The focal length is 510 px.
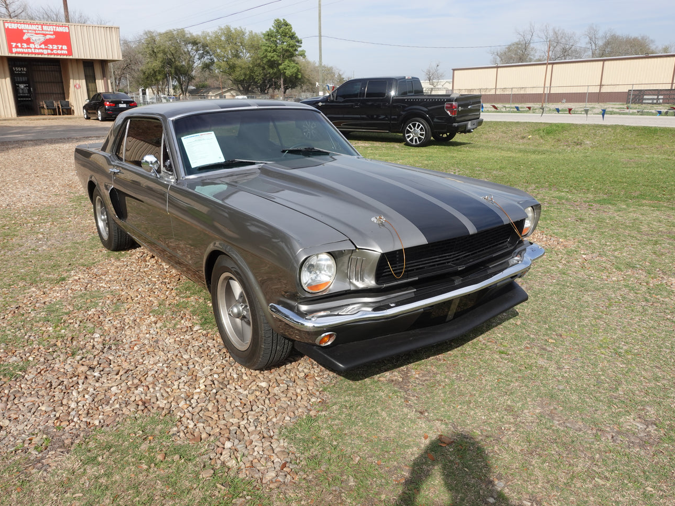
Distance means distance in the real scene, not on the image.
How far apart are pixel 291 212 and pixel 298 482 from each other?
1.44m

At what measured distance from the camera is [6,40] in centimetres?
2767

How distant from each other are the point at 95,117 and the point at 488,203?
29.6 m

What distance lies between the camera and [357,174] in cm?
371

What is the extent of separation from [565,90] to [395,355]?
1977 inches

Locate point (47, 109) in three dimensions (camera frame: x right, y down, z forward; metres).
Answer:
(-17.62, -8.75, 30.34)

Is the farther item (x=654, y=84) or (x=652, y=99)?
(x=654, y=84)

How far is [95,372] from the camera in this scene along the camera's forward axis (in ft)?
10.8

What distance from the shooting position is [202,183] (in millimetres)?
3583

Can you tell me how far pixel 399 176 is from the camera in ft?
12.3

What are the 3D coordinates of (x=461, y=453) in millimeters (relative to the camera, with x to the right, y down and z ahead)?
(626, 1017, 2584)

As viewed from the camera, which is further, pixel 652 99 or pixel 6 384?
pixel 652 99

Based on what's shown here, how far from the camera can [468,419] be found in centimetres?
285

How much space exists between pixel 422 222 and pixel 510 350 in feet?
4.24

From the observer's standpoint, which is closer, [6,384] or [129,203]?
[6,384]

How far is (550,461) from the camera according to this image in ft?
8.30

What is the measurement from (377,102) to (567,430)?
1347 cm

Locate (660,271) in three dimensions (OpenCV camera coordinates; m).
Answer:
(3.10, 0.18, 4.95)

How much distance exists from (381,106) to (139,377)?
1313cm

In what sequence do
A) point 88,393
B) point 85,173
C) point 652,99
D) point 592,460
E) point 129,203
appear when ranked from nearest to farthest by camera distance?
point 592,460 < point 88,393 < point 129,203 < point 85,173 < point 652,99

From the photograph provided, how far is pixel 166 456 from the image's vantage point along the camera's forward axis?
2.53 m

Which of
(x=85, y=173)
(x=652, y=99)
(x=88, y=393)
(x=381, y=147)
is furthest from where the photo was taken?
(x=652, y=99)

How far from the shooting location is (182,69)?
66165 mm
